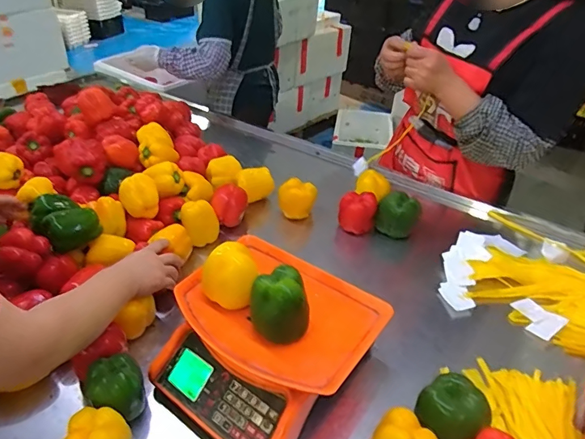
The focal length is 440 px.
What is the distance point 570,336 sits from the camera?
82.2 cm

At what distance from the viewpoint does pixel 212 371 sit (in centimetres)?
64.5

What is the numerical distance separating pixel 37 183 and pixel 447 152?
37.63 inches

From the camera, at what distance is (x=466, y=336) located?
2.684 ft

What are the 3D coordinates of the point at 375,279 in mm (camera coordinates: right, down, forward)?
(170, 126, 955)

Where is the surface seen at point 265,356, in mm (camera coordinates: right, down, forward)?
(-39, 186, 604)

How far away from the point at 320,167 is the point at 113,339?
2.442 feet

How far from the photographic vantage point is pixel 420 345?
789 millimetres

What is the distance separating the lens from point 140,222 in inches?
36.36

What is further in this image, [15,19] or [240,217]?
[15,19]

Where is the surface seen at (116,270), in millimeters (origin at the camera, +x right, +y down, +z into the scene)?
(-290, 85, 705)

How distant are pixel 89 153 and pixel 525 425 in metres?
0.958

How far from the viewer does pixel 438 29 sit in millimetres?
1064

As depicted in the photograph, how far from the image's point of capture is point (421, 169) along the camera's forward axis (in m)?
1.192

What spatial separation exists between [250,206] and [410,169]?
1.433 ft

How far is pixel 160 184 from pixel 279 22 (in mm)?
1029

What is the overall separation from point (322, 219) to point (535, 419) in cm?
59.7

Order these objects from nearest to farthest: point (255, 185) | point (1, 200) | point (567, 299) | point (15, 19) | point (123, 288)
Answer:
point (123, 288)
point (1, 200)
point (567, 299)
point (255, 185)
point (15, 19)

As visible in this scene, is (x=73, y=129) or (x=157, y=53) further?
(x=157, y=53)

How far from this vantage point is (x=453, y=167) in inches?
45.02

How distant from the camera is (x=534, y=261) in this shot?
0.966 m

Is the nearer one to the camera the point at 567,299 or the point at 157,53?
the point at 567,299

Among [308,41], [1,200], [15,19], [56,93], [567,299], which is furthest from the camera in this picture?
[308,41]
